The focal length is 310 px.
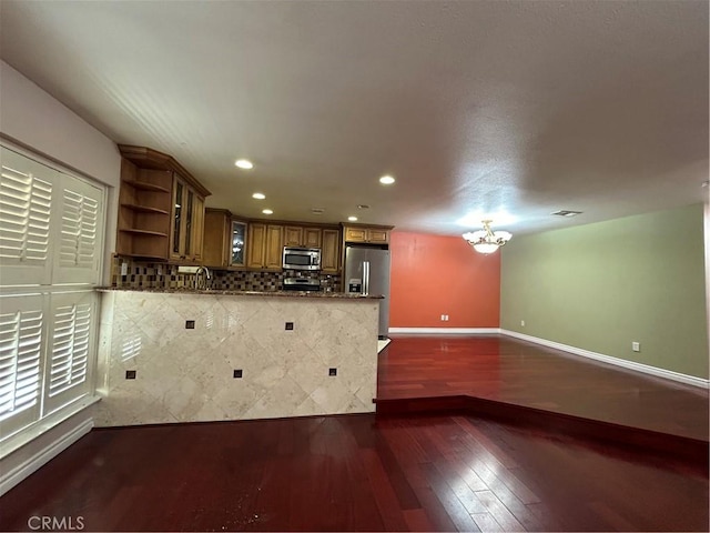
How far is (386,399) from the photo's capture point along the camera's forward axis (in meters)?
2.96

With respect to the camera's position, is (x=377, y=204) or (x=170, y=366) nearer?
(x=170, y=366)

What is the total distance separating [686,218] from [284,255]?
18.8ft

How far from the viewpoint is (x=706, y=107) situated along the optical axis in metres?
1.77

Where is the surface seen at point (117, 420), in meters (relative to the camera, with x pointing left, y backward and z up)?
(1.97, -2.54, -1.27)

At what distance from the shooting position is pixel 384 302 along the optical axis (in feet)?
19.7

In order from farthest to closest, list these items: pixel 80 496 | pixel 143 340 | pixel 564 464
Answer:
pixel 143 340 → pixel 564 464 → pixel 80 496

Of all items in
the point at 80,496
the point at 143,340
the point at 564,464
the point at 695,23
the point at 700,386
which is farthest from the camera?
the point at 700,386

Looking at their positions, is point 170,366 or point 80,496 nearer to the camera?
point 80,496

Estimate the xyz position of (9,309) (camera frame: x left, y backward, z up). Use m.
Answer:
(2.00, -1.79, -0.25)

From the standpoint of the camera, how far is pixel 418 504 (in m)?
1.72

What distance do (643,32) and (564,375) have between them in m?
3.82

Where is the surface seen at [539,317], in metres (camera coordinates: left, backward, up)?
(-3.57, -5.95, -0.97)

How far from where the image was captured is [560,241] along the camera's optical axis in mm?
5590

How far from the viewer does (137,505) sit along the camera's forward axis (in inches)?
65.1

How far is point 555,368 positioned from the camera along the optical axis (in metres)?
4.26

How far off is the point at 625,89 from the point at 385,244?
14.6 feet

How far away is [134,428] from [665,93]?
4.25 metres

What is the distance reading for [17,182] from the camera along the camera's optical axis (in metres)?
1.80

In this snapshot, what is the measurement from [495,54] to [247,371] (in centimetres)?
283

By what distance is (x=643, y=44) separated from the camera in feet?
4.38

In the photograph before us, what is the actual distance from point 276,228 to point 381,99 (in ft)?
14.1

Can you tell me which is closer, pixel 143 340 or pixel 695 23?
pixel 695 23
